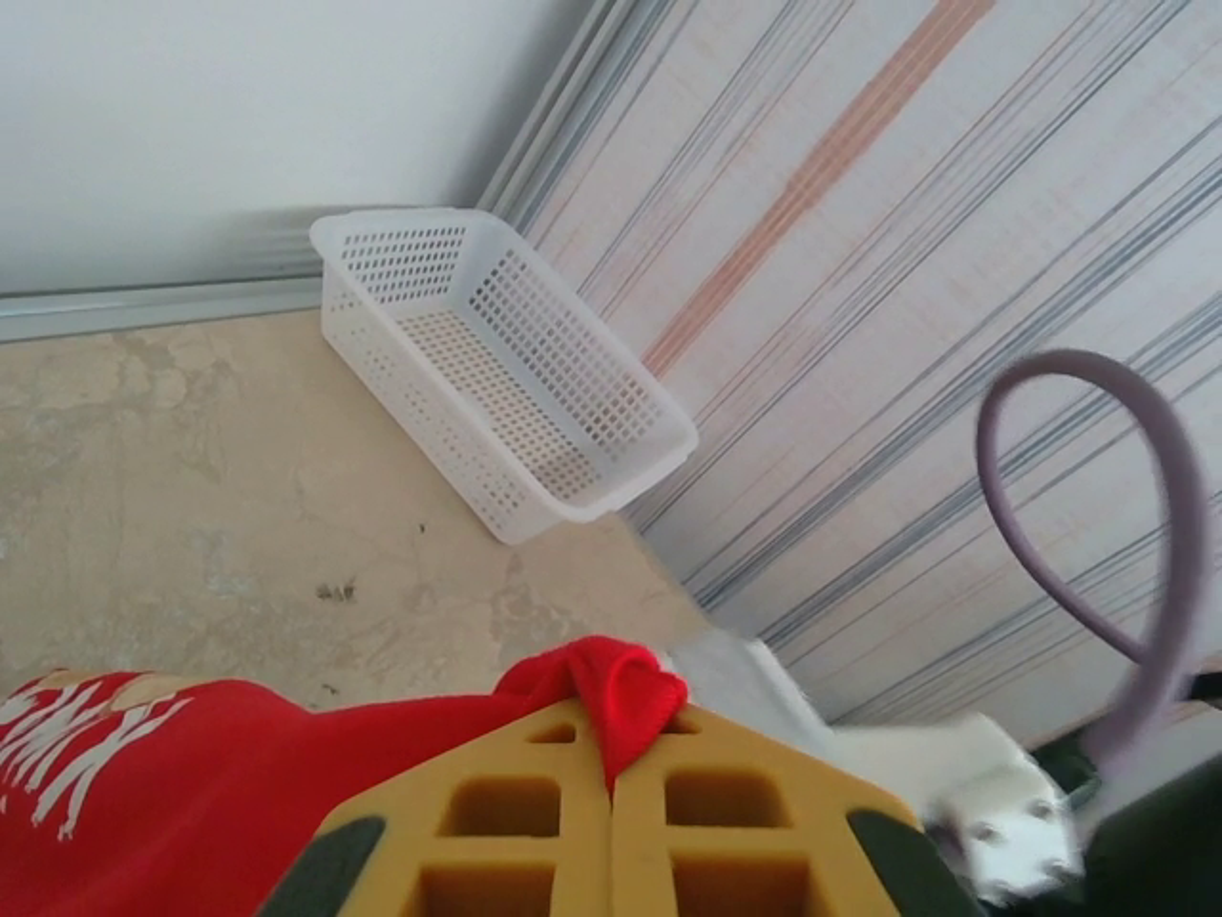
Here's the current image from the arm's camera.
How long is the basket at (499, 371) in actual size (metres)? 0.354 m
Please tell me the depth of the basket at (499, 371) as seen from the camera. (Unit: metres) 0.813 m
